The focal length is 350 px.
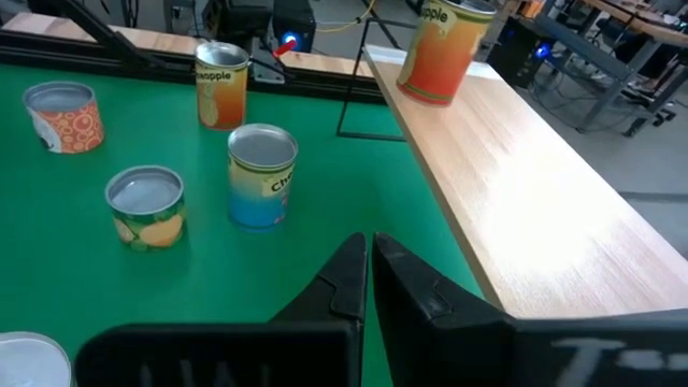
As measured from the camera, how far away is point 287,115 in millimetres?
565

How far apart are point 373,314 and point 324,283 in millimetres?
296

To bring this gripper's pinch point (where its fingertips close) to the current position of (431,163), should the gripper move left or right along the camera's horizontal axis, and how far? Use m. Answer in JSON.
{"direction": "right", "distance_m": 0.066}

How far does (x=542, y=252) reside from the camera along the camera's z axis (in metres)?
0.250

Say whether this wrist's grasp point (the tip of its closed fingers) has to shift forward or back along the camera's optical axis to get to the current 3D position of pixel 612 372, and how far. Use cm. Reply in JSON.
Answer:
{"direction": "back", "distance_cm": 7.1}

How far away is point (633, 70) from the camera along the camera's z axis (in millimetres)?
2615

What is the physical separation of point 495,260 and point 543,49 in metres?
3.705

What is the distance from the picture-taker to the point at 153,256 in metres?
0.336

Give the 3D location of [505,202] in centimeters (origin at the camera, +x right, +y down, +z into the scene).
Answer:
(13.3, 0.9, 28.3)

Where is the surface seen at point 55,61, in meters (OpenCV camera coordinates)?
(-0.419, -0.190, 0.507)

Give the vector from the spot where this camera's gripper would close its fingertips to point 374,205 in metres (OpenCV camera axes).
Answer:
(0.033, 0.000, 0.350)

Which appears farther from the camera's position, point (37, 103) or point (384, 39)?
point (384, 39)

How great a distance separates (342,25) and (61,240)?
369.2cm

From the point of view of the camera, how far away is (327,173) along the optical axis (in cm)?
48.4

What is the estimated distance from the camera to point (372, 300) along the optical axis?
14.09 inches

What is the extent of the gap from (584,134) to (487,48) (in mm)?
1556

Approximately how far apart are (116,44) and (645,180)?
3197mm

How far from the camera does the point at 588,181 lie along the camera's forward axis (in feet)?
1.106

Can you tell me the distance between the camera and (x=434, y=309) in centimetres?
6.2

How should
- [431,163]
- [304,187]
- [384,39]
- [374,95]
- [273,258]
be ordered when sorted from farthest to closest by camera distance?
[384,39] → [374,95] → [304,187] → [273,258] → [431,163]

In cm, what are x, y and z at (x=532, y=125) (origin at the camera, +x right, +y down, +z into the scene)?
(22.0, -7.7, 40.0)

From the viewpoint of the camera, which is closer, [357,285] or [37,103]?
[357,285]

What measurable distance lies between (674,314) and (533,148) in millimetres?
181

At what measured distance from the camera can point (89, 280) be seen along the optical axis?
1.006ft

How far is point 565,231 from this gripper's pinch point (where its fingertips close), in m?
0.233

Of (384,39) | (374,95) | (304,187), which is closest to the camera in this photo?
(304,187)

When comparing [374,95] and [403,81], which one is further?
[374,95]
